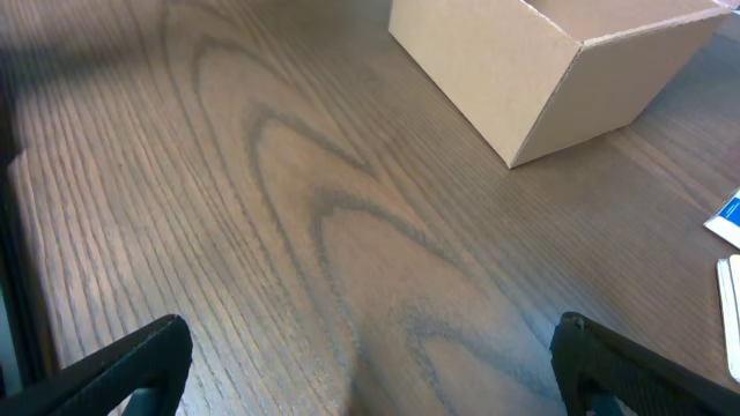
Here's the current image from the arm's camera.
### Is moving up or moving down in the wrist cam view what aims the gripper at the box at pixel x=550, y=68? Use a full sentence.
Judging by the wrist camera, the tool tip reaches alignment with the box at pixel x=550, y=68 by moving up.

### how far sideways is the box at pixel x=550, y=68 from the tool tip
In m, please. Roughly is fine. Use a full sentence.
Taken left-right from the claw, the box at pixel x=550, y=68 is located 0.11 m right.

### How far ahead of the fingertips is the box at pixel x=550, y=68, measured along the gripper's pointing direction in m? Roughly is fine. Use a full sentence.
Ignoring sideways offset, the box at pixel x=550, y=68 is ahead of the fingertips along the tool axis by 0.17 m.

